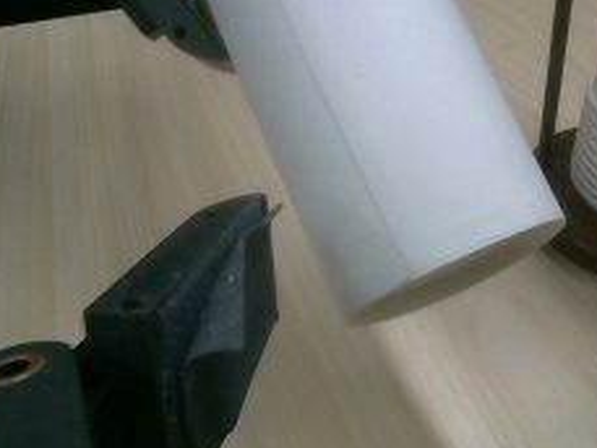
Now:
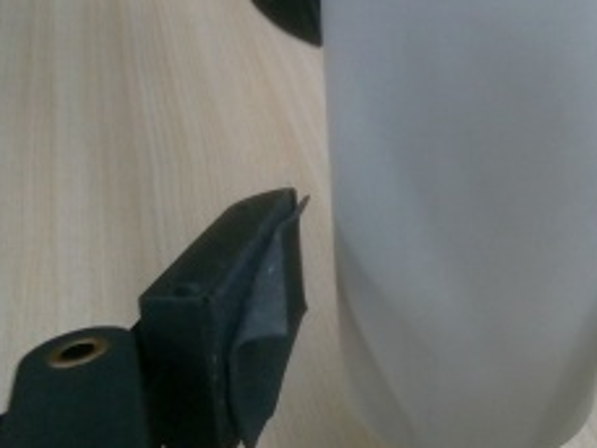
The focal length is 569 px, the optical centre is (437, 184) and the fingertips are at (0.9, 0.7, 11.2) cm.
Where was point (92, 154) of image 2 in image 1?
[83, 243]
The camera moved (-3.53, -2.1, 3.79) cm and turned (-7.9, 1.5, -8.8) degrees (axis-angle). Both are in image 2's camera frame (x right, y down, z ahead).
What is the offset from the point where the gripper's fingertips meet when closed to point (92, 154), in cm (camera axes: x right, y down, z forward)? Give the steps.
Same point in image 1: (83, 243)
Lens distortion: small
Without the rotation = (83, 243) rotated by (7.9, -1.5, 8.8) degrees = (62, 108)
Shift in y = 108 - 154 = -46 px
Pixels from centre = 108 - 184 = -76 px
Depth = (focal length * move down - pixels from centre * move ahead) / shift = (569 * (-2.1) - (-76) * 3.79) / (-46) = (-1194.9 - (-288.04)) / (-46) = -906.86 / (-46) = 19.7 cm
Right of the camera = (x - centre x) * depth / focal length = (92 - 437) * 19.7 / 569 = -11.9 cm
Down from the camera = (y - centre y) * depth / focal length = (154 - 184) * 19.7 / 569 = -1.0 cm
From the fingertips = (right, down, depth) - fingertips = (-11.9, -1.0, 19.7) - (0.9, 0.7, 11.2) = (-12.8, -1.7, 8.5) cm
Is that point where the fingertips would close? no
